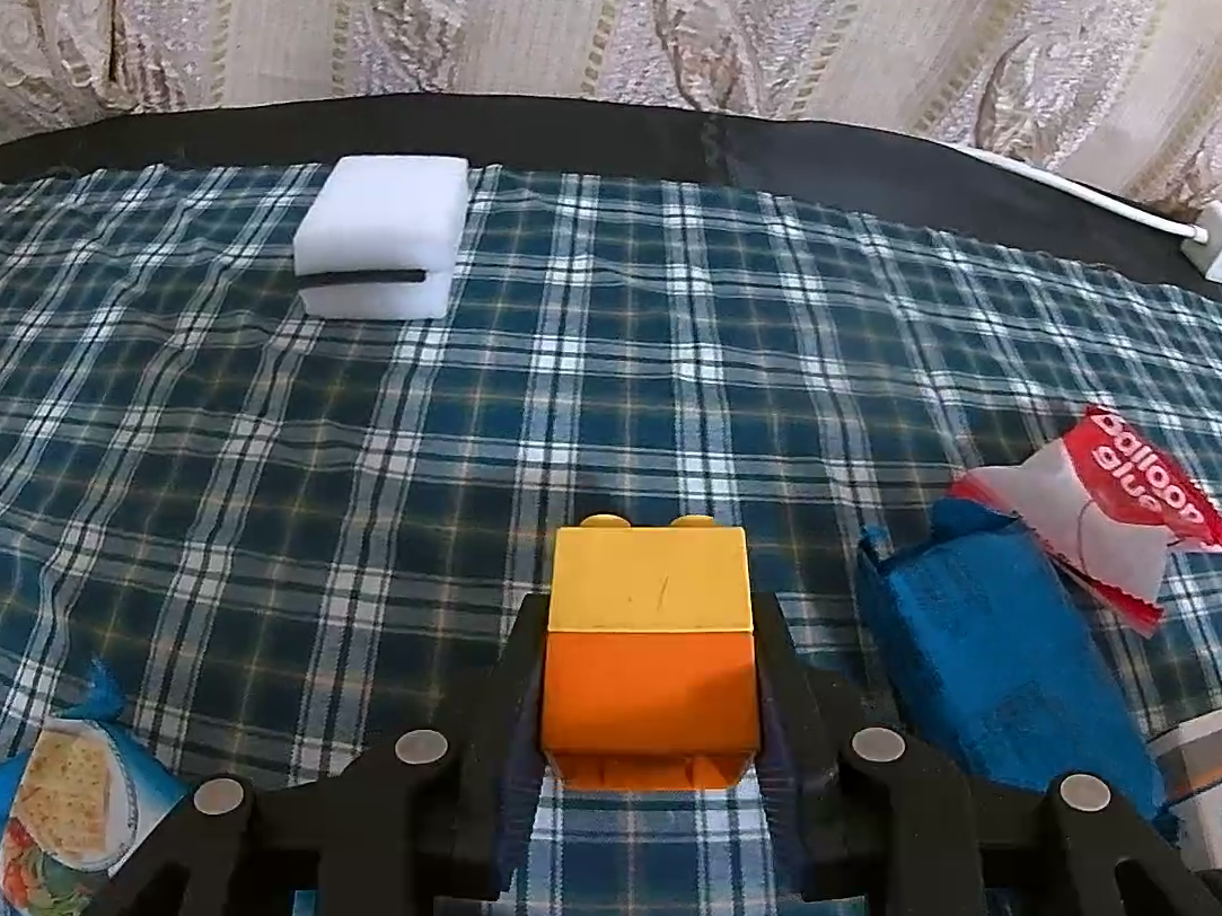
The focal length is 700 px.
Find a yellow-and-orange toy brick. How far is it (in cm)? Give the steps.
Position in the image: (648, 645)
Edges: (545, 653), (753, 653)
Apparent size = 753 - 545 = 208 px
Physical size ≈ 3.1 cm
Depth = focal length · physical size / apparent size = 700 · 3.1 / 208 = 10.4 cm
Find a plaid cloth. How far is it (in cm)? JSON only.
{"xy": [284, 538], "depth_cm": 13.9}
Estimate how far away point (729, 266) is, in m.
0.23
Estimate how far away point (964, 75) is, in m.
0.28
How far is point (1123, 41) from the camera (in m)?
0.26
